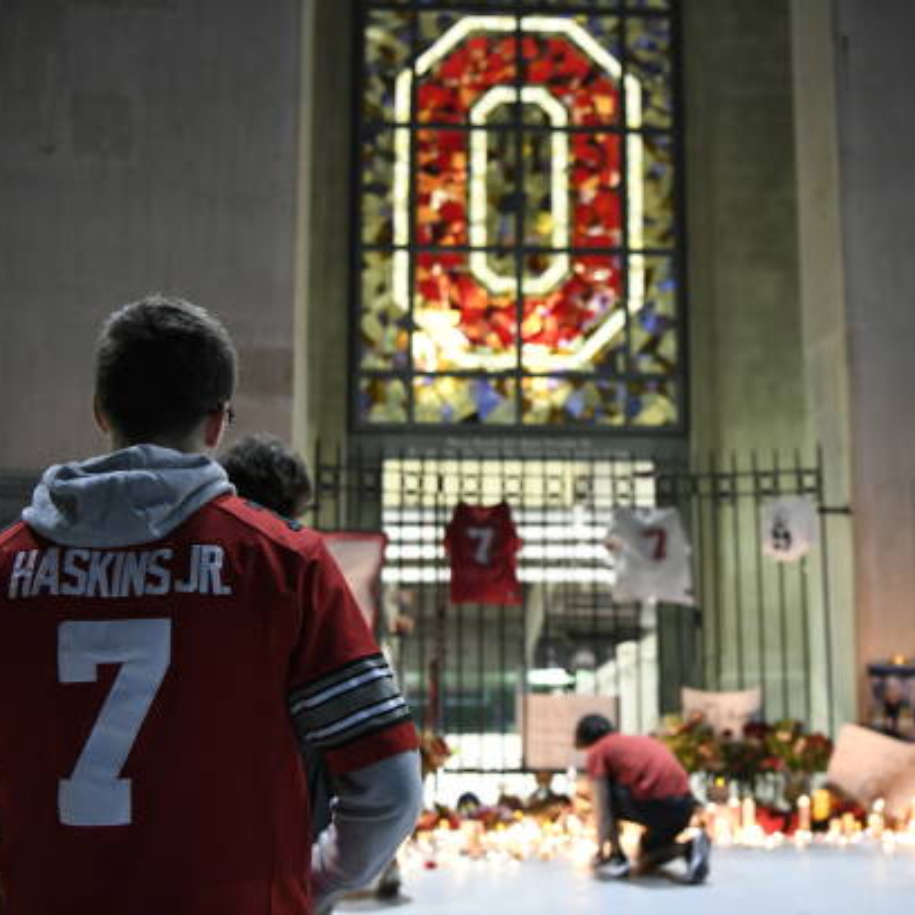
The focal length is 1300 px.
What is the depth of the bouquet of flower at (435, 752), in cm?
755.5
